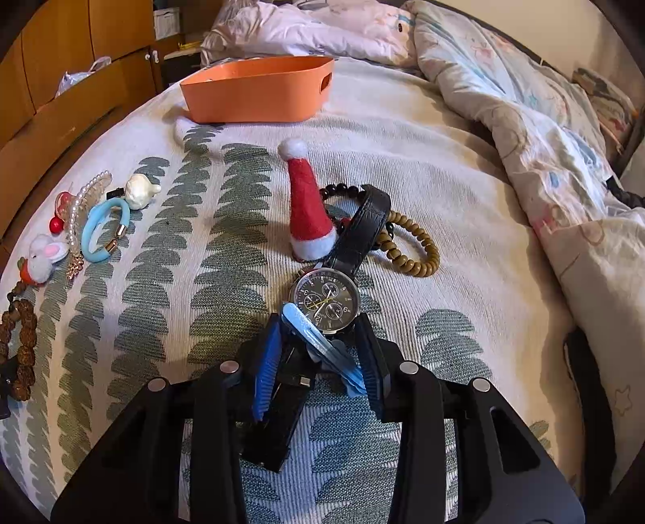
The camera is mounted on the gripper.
Please tell me the depth of the point at [336, 175] as seen from the camera.
[A] 20.1 cm [B] 9.7 cm
-> [A]
Estimate the camera's range to the point at [491, 138].
[A] 52.8 cm [B] 182.7 cm [C] 28.4 cm [D] 98.2 cm
-> [C]
how far between the point at [263, 342] and the point at [491, 138]
[A] 40.8 cm [B] 13.2 cm [C] 28.0 cm [D] 19.2 cm
-> [A]
I'd like to know the distance between the point at [336, 175] and the point at [287, 175].
[A] 4.1 cm [B] 2.3 cm [C] 1.3 cm [D] 7.2 cm
-> [A]
Could you estimate how far the point at [263, 342] is from the camera?
[A] 21.3 cm [B] 14.0 cm [C] 9.3 cm
-> [C]
The point at [300, 44] is how far from the point at [511, 233]?
[A] 69.1 cm [B] 31.2 cm [C] 102.8 cm [D] 46.4 cm
-> [A]
How far back from the lens is the point at [511, 233]?
[A] 18.7 cm [B] 40.5 cm
-> [A]
How far does the camera sit from the point at [287, 175]?
[A] 167.5 cm [B] 40.8 cm [C] 82.6 cm [D] 20.1 cm
-> [D]
